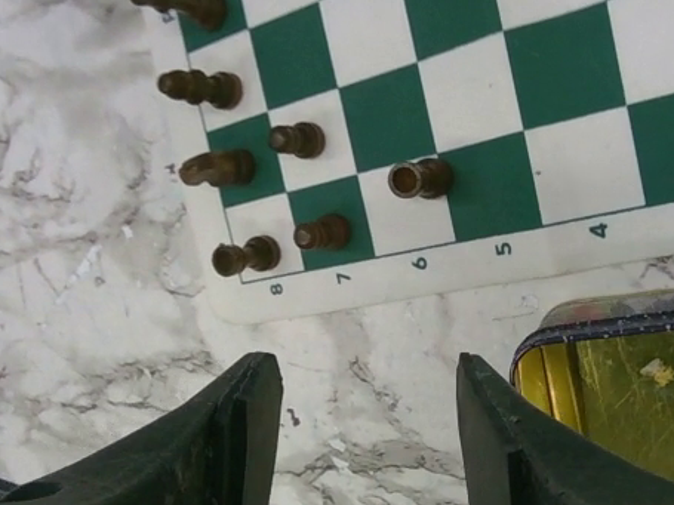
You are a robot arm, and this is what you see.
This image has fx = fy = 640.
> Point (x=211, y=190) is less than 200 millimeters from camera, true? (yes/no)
No.
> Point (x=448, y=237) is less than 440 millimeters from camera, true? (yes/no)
Yes.
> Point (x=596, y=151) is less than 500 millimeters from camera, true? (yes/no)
Yes.
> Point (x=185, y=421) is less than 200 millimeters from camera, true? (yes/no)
Yes.
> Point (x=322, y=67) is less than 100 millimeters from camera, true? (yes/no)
No.
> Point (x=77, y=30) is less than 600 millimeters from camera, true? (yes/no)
Yes.
